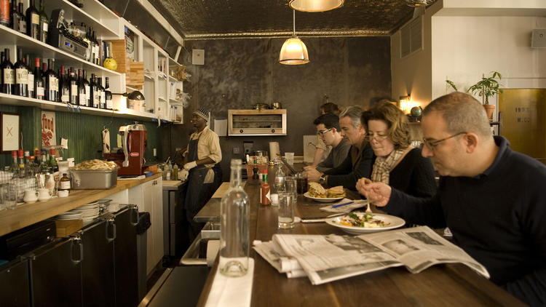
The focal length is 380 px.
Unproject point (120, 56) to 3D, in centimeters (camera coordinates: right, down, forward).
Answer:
(-156, -100, 390)

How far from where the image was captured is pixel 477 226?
143cm

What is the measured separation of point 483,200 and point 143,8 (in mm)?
4954

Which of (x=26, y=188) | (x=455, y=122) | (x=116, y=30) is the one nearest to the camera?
(x=455, y=122)

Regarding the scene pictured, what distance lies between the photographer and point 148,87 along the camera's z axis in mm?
5305

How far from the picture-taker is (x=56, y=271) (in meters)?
2.04

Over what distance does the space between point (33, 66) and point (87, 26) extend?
0.78 m

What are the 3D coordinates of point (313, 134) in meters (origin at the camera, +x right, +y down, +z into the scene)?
(0.81, -0.37, 7.58)

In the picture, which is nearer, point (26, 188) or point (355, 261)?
point (355, 261)

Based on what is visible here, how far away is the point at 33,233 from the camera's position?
6.80 ft

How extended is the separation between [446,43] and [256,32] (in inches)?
135

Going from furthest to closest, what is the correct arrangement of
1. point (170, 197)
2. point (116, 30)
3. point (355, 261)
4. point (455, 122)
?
1. point (170, 197)
2. point (116, 30)
3. point (455, 122)
4. point (355, 261)

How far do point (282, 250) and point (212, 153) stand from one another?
14.6 feet

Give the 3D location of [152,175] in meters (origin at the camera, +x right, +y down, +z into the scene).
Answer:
(-1.32, 0.24, 4.17)

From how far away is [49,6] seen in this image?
10.1 feet

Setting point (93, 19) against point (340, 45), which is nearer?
point (93, 19)

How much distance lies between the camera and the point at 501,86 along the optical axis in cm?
579

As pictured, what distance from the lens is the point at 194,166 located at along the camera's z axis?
5457 millimetres

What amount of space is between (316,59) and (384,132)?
17.4ft

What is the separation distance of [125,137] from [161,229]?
1298mm

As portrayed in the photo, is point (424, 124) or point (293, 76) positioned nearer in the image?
point (424, 124)

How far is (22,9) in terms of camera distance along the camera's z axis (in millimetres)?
2594

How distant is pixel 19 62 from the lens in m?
2.58
